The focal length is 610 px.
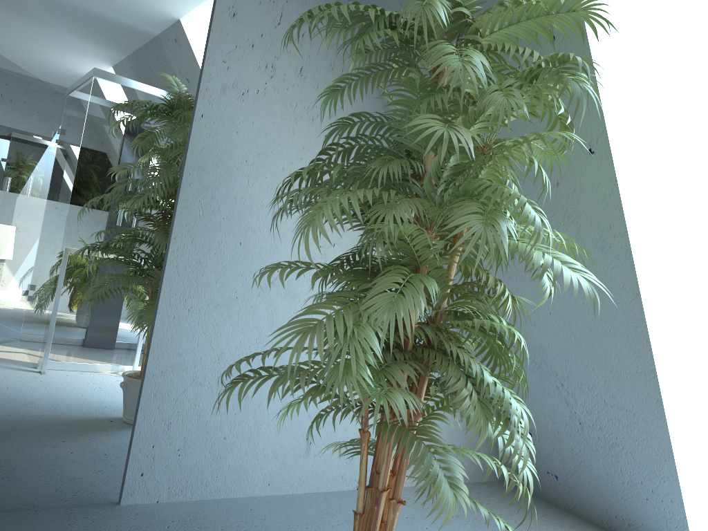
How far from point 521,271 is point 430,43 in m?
1.39

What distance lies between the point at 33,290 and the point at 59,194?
0.34m

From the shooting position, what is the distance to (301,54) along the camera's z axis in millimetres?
2617

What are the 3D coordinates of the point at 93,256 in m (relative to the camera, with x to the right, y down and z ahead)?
(-0.95, -0.03, 2.24)

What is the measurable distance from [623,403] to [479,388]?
135 cm

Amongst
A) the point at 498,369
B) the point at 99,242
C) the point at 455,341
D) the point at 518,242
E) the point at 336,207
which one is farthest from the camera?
the point at 498,369

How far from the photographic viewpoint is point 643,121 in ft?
7.06

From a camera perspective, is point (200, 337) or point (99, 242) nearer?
point (99, 242)

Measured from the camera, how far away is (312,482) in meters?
2.86

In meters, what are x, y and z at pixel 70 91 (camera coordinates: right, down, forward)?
(-0.99, -0.61, 2.14)

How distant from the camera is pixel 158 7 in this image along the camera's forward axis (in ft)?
7.49

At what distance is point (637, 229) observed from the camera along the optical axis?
7.20ft

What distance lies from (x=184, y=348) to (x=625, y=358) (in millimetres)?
1764

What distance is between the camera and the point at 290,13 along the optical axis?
2.57 meters

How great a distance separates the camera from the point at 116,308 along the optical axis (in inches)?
90.5

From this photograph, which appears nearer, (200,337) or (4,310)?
(4,310)

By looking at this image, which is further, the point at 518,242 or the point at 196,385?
the point at 196,385

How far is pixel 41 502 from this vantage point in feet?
7.27

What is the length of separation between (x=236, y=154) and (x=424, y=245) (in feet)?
3.97

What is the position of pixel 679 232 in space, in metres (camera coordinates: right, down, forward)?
(1.25, -0.13, 2.36)

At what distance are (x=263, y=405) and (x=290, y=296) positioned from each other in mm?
489

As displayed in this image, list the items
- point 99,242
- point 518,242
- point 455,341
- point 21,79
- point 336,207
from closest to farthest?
1. point 336,207
2. point 518,242
3. point 455,341
4. point 21,79
5. point 99,242

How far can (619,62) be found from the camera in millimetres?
2042
